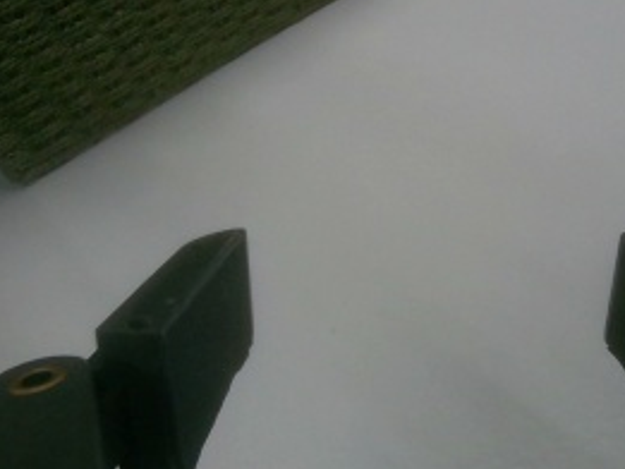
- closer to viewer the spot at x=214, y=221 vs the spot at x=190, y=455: The spot at x=190, y=455
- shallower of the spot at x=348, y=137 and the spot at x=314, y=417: The spot at x=314, y=417
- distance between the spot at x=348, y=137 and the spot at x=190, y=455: 0.271 metres
